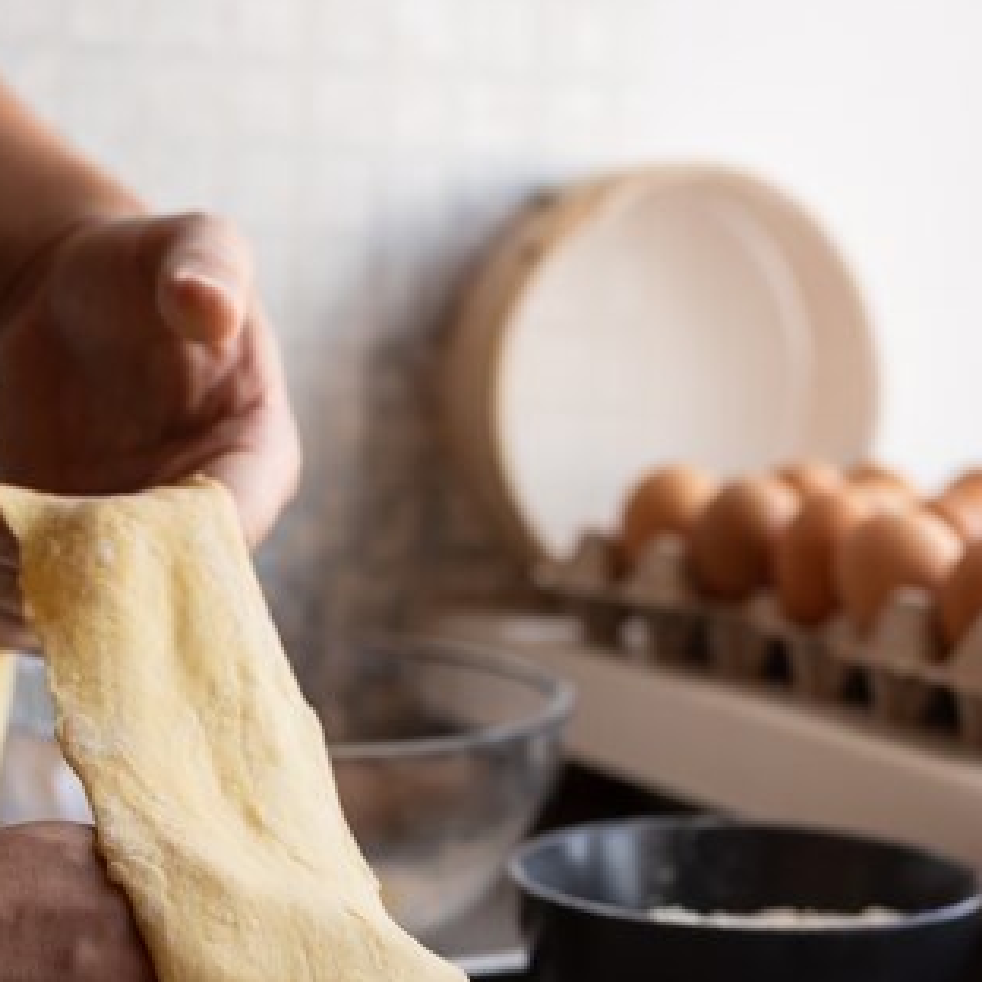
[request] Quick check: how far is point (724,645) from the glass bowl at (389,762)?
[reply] Estimated: 1.0 ft.
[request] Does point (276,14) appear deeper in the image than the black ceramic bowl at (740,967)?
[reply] Yep.
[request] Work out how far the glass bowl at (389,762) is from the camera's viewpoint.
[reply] About 4.5 ft from the camera.
